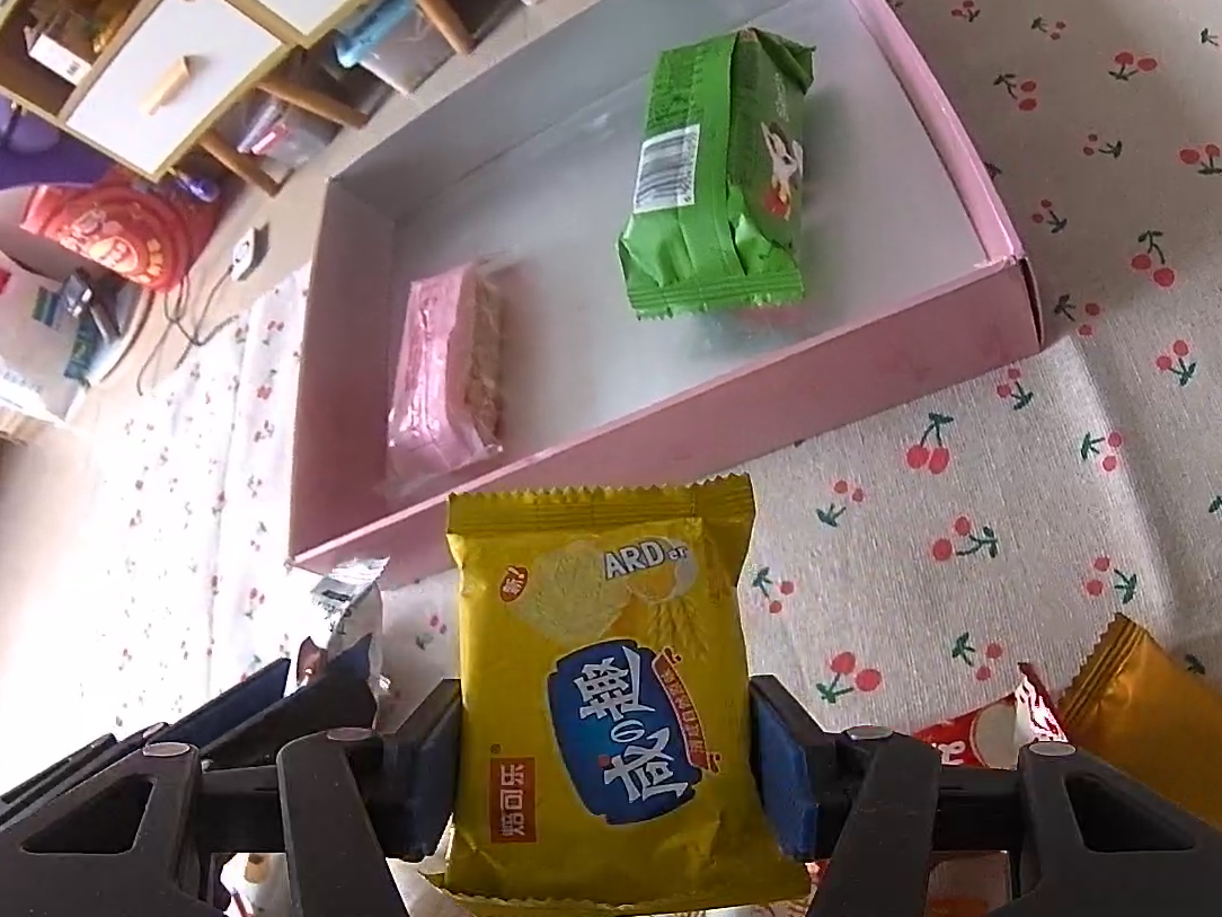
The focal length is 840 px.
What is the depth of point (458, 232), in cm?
35.8
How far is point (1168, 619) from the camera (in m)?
0.165
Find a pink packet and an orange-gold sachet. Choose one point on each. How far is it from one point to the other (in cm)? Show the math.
Pink packet: at (446, 380), depth ≈ 28.4 cm
Orange-gold sachet: at (1135, 711), depth ≈ 15.6 cm
Offset across the image ≈ 19.3 cm
Depth offset = 28.4 − 15.6 = 12.8 cm
Distance = √(offset across the image² + depth offset²) = √(19.3² + 12.8²) = 23.2 cm
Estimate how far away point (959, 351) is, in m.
0.201
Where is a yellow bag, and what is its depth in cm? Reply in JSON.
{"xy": [603, 787], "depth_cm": 11.0}
